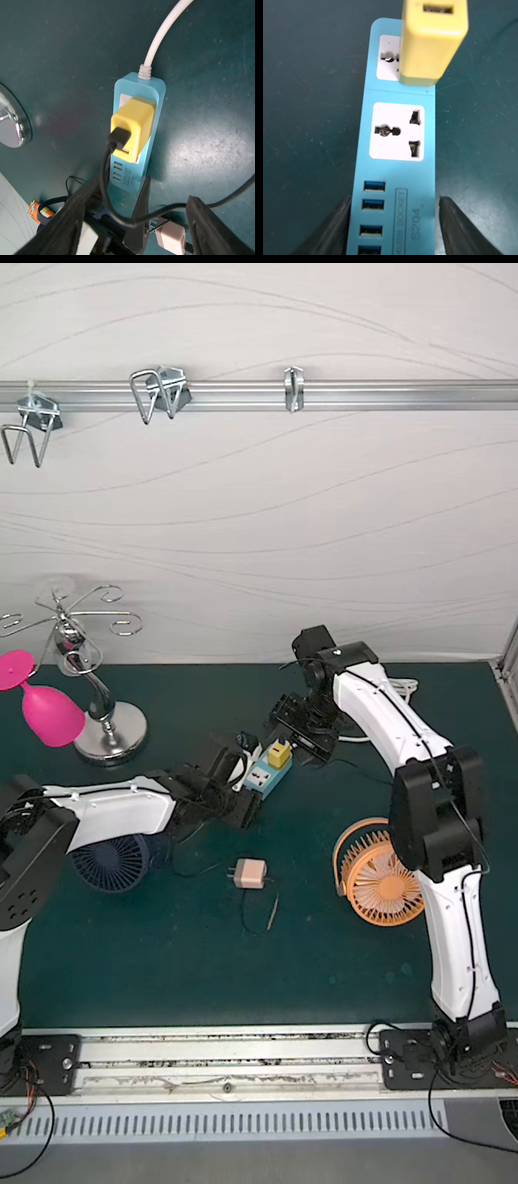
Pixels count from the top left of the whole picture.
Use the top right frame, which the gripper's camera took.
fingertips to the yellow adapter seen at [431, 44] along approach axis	1 centimetre
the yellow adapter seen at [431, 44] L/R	right
